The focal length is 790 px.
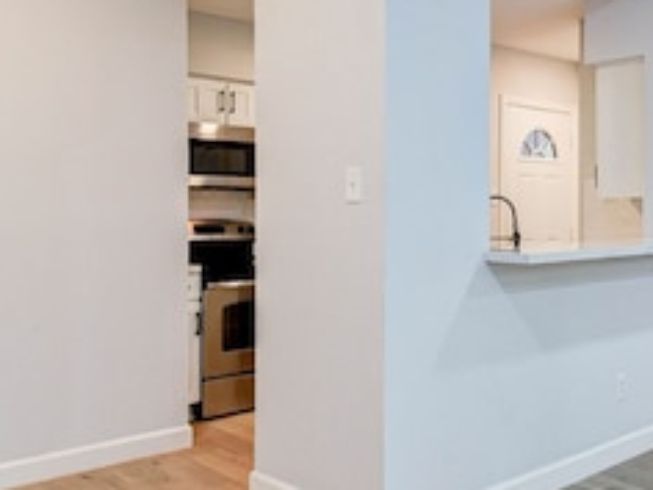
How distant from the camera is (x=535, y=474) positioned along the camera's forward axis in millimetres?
3292

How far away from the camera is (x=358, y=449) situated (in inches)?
112

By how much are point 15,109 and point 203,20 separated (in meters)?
1.87

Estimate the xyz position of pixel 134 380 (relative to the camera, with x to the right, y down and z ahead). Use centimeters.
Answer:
(-91, 64, 381)

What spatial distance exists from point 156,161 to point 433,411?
1.84 metres

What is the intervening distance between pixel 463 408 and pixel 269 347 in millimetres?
817

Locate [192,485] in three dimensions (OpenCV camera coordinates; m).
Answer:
(-0.58, 1.04, 3.48)

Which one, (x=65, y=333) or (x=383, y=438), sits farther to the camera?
(x=65, y=333)

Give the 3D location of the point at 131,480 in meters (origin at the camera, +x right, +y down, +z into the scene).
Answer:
(-0.85, 1.03, 3.55)

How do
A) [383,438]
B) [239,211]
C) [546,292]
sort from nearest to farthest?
1. [383,438]
2. [546,292]
3. [239,211]

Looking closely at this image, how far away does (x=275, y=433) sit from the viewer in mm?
3225

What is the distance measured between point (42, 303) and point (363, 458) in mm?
1625

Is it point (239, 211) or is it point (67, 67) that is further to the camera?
point (239, 211)

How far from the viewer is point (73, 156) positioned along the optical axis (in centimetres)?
357

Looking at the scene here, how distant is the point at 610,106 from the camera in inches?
166

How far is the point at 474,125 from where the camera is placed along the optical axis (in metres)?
2.98

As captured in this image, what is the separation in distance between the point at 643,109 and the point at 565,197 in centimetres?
240

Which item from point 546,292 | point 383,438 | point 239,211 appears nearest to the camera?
point 383,438

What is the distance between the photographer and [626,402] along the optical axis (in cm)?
379

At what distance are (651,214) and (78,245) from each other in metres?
2.83

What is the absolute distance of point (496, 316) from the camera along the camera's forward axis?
3109 mm

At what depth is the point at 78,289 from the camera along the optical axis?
3.63 m
